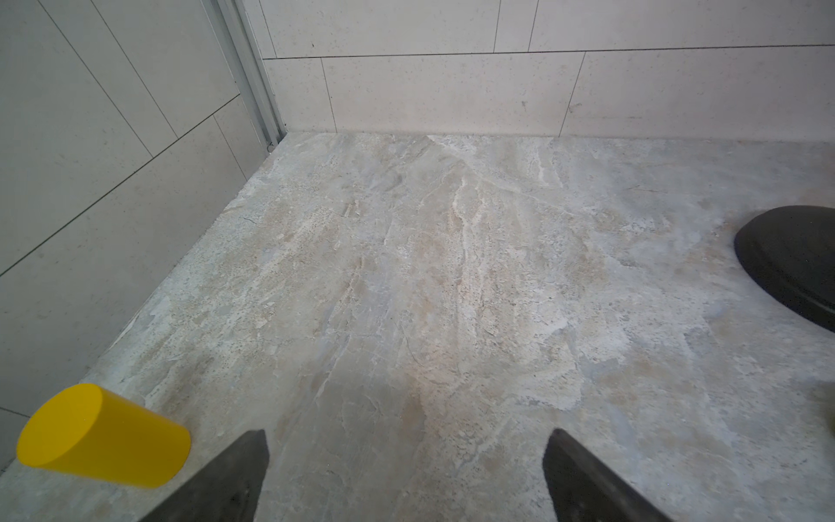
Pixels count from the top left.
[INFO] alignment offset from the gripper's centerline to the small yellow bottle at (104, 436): Left: 0.123m, down: 0.020m.
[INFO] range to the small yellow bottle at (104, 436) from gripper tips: 0.125m.
